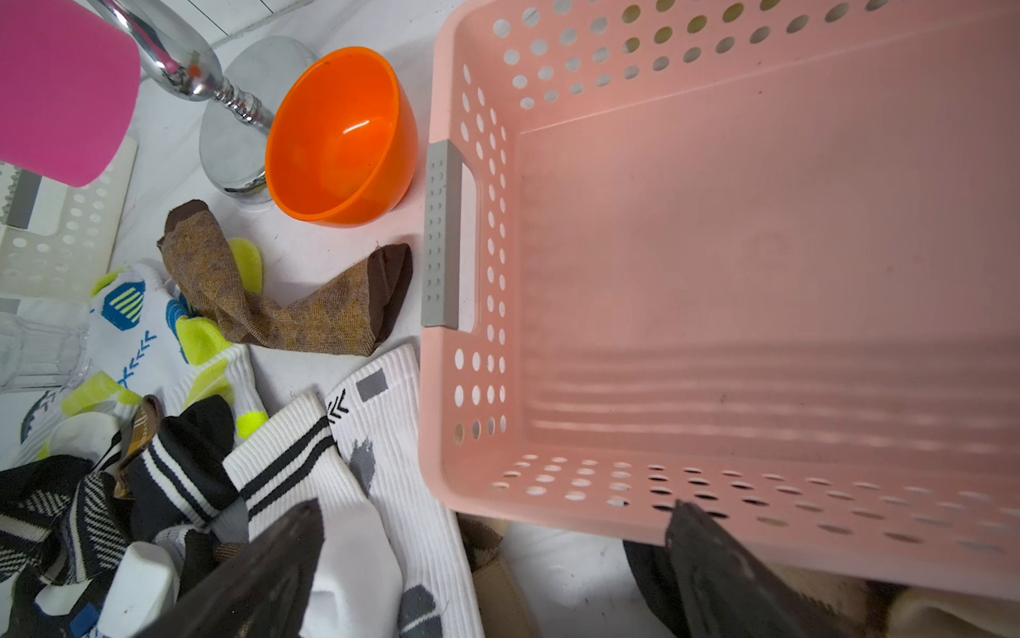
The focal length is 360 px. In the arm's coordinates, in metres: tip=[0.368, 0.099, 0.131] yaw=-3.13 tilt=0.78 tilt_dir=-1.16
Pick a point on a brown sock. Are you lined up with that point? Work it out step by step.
Brown sock: pixel (286, 315)
Where the gripper would land if lowered vertically: (532, 494)
Error right in the picture ≈ -0.190 m
Error up in the picture ≈ 0.087 m
Picture right, in the arm's axes = (cos(yaw), sin(yaw)) = (cos(-3.13), sin(-3.13)) = (-1.000, -0.012)
Picture up, in the arm's axes = (-sin(yaw), cos(yaw)) = (0.012, -1.000)
Move = error right · picture right + error up · picture up = -0.190 · (-1.000, -0.012) + 0.087 · (0.012, -1.000) = (0.191, -0.085) m
New position = tip + move = (0.368, 0.099) + (0.191, -0.085) = (0.559, 0.014) m
Distance to move = √(0.191² + (-0.085)²) = 0.209 m
Lined up (within 0.02 m)? 0.209 ≥ 0.02, so no
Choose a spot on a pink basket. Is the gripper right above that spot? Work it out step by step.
Pink basket: pixel (717, 277)
Where the gripper would land if lowered vertically: (532, 494)
Error right in the picture ≈ 0.081 m
Error up in the picture ≈ 0.090 m
Picture right, in the arm's axes = (cos(yaw), sin(yaw)) = (cos(-3.13), sin(-3.13)) = (-1.000, -0.012)
Picture up, in the arm's axes = (-sin(yaw), cos(yaw)) = (0.012, -1.000)
Move = error right · picture right + error up · picture up = 0.081 · (-1.000, -0.012) + 0.090 · (0.012, -1.000) = (-0.080, -0.091) m
New position = tip + move = (0.368, 0.099) + (-0.080, -0.091) = (0.288, 0.008) m
Distance to move = √((-0.080)² + (-0.091)²) = 0.121 m
Lined up (within 0.02 m)? 0.121 ≥ 0.02, so no
